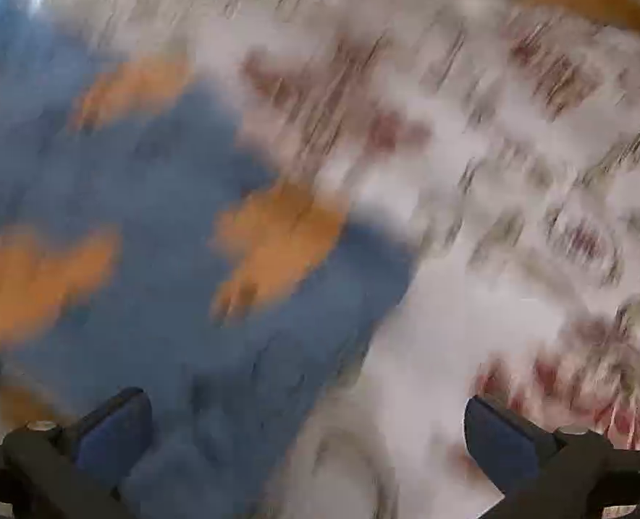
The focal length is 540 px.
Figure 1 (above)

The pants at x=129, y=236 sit 19.9 cm from the camera.
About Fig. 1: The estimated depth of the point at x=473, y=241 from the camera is 29.9 cm.
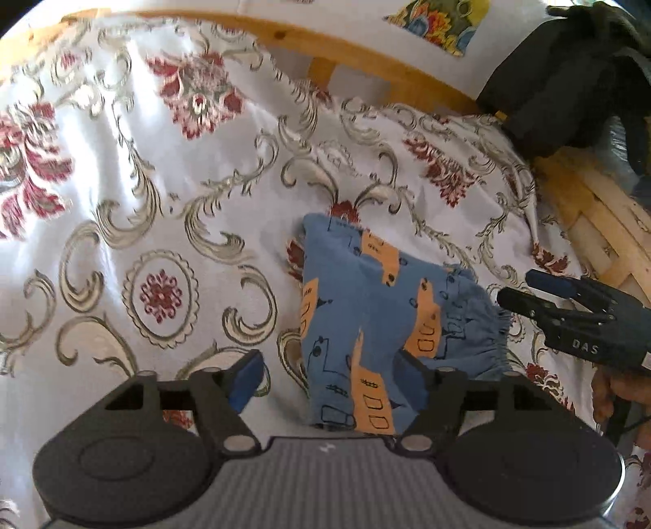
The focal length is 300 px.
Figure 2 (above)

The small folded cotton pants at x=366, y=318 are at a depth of 22.5 cm.
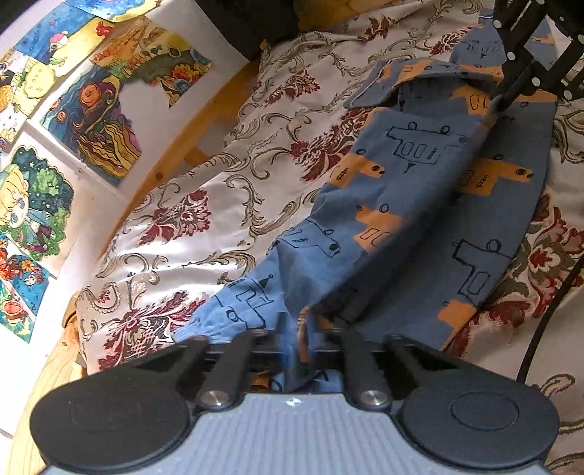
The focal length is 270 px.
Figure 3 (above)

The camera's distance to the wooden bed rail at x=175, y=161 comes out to 65.6 cm.
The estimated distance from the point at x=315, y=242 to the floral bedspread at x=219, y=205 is 24.7 cm.
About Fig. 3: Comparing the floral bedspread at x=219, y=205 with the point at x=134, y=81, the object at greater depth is the point at x=134, y=81.
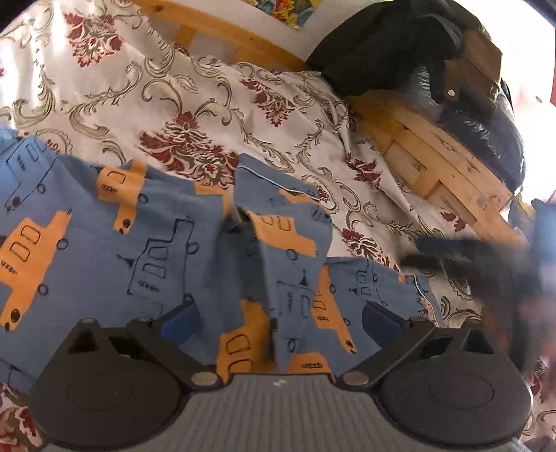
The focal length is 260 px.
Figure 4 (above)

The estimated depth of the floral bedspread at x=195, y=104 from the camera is 34.6 cm.
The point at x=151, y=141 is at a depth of 28.2 cm.
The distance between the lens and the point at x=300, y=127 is 49.1 cm.
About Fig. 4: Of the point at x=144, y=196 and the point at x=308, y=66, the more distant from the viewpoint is the point at x=308, y=66.
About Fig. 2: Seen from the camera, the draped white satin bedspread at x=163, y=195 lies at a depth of 25.5 cm.
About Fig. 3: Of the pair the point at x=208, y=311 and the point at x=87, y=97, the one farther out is the point at x=87, y=97.
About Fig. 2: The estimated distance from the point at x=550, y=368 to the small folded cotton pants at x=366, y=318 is 26.7 cm.
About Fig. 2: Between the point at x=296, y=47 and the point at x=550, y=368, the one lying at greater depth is the point at x=296, y=47.
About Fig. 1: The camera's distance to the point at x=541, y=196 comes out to 36.1 cm.
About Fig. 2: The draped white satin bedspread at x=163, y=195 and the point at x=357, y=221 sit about 22.6 cm from each other.
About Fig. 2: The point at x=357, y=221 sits 36.6 cm from the camera.
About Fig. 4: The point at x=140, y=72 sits 28.0 cm from the camera.
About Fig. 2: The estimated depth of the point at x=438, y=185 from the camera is 42.2 cm.
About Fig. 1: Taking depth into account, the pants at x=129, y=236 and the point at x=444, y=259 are 16.0 cm apart.
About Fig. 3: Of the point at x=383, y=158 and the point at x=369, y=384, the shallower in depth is the point at x=369, y=384.
